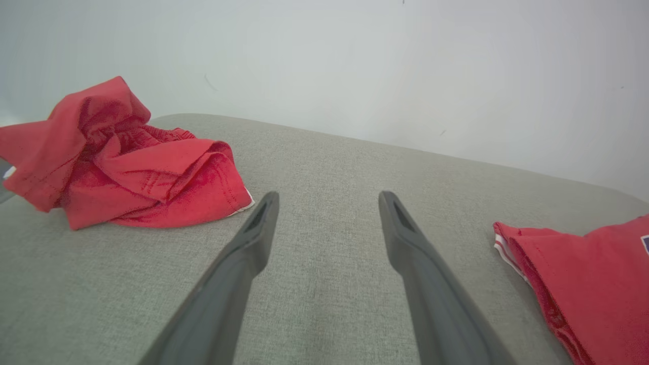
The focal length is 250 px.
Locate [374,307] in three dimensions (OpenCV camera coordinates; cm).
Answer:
(3.9, 8.7, 18.5)

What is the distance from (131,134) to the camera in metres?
0.245

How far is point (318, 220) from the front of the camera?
24.3cm

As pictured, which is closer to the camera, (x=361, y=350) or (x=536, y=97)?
(x=361, y=350)

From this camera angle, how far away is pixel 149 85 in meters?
0.578

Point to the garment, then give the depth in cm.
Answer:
[592,284], 19.9 cm

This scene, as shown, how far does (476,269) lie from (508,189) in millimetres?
214

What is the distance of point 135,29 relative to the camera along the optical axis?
515 millimetres

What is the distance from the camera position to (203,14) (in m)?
0.498

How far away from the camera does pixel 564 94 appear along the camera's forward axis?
54.2cm

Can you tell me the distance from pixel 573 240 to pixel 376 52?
1.563 ft

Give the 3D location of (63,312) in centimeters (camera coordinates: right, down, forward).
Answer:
(-17.6, 8.0, 15.5)

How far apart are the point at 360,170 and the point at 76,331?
1.002 ft

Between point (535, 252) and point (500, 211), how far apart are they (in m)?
0.098

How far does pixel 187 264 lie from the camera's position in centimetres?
19.2

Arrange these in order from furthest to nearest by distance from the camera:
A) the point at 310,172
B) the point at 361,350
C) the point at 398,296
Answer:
the point at 310,172 → the point at 398,296 → the point at 361,350

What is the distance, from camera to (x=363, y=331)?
0.172 metres

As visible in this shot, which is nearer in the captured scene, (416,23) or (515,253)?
(515,253)
